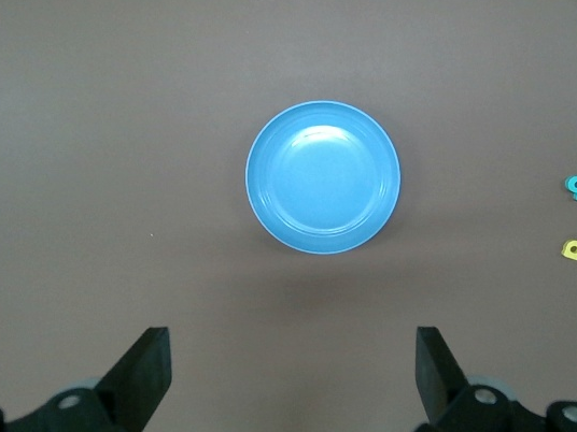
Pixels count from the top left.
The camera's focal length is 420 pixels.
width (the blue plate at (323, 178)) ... 19.9 centimeters.
